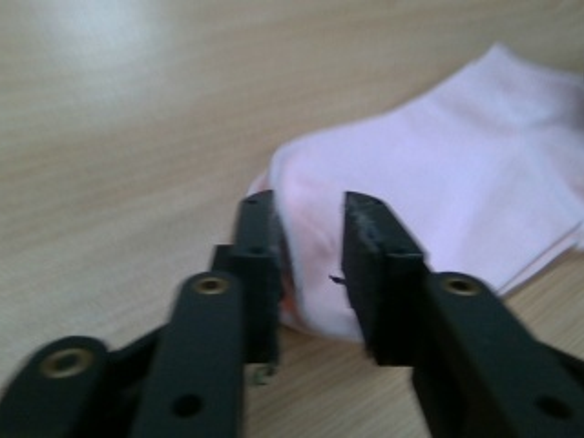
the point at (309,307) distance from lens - 4.0 inches
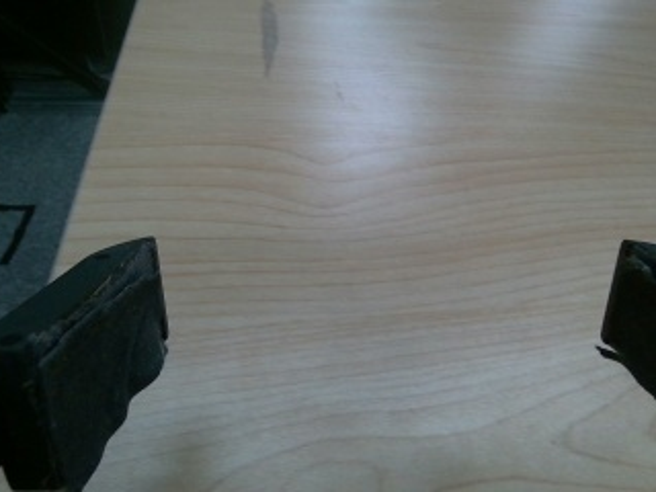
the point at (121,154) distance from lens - 6.9 inches
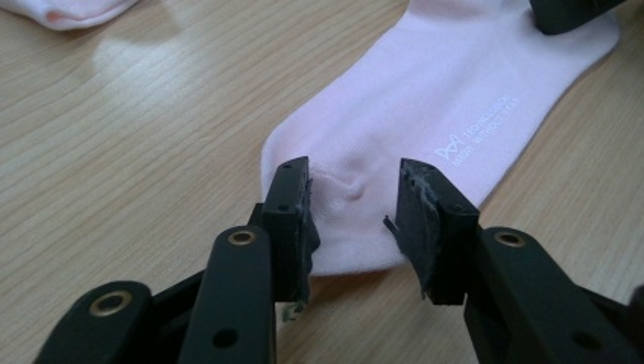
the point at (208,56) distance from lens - 5.8 inches
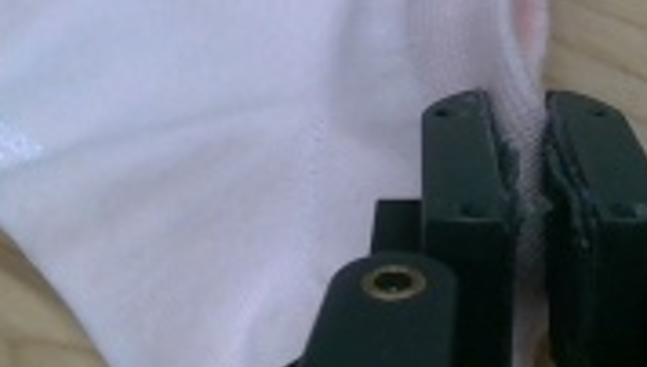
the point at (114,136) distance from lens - 4.8 inches
